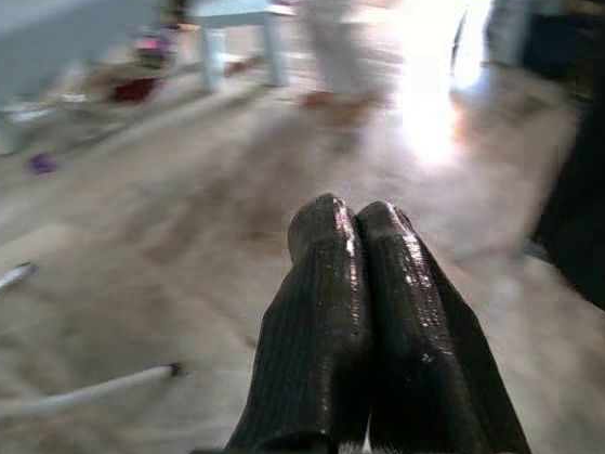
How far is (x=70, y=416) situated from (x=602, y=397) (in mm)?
1017

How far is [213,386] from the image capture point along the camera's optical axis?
34.61 inches

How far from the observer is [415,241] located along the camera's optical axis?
0.08 meters

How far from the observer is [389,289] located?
65 mm

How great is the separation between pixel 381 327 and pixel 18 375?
3.485 ft

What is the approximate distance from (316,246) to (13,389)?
1.05m

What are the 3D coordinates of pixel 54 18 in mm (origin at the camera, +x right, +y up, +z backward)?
(-173, 145, -305)

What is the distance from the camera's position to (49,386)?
0.89 metres

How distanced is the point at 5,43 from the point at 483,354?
0.34 metres

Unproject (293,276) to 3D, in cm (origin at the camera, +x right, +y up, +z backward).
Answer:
(-0.1, -0.7, -6.6)

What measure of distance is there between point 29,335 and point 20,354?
4.2cm

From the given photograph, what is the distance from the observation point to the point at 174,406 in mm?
861

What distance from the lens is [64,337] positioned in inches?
37.60

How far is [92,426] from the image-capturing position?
0.85 meters

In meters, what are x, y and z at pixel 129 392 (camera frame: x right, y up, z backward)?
(-0.337, -0.323, -0.879)

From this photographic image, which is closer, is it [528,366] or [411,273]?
[411,273]

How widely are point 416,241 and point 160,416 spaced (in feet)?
2.95

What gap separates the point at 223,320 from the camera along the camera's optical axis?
3.178 feet

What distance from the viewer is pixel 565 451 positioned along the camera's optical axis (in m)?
0.78
